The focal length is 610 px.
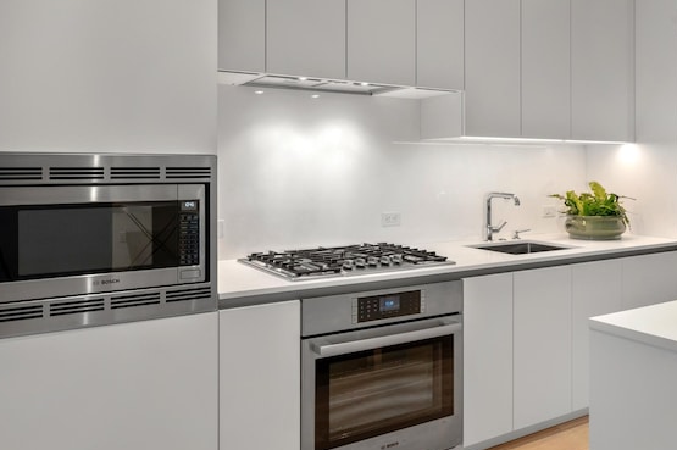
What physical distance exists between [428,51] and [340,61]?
52 cm

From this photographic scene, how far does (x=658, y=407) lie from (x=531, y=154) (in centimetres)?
251

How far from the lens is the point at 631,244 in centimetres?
351

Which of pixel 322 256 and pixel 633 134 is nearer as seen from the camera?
pixel 322 256

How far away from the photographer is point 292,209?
3028mm

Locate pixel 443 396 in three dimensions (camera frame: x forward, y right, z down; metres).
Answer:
(2.74, 0.47, 0.77)

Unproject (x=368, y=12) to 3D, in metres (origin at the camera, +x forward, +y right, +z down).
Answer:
(2.78, 0.14, -0.97)

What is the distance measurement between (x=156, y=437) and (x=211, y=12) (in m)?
1.46

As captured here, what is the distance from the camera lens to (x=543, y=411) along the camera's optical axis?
311 centimetres

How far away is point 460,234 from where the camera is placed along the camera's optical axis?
3.62 m

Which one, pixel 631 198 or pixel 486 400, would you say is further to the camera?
pixel 631 198

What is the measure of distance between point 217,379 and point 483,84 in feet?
6.64

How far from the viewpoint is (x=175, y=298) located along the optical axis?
2089 mm

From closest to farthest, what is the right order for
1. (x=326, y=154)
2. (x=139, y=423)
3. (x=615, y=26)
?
(x=139, y=423), (x=326, y=154), (x=615, y=26)

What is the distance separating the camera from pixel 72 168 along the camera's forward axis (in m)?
1.90

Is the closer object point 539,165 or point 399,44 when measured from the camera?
point 399,44

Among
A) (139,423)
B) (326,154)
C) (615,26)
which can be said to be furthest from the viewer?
(615,26)

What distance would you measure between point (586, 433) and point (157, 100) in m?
2.66

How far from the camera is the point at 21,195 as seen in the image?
1837 millimetres

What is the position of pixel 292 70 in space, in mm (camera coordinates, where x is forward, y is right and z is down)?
(2573, -197, -659)

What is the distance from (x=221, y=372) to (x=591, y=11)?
3.03m

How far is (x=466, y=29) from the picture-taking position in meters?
3.10

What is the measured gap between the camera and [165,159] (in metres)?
2.06
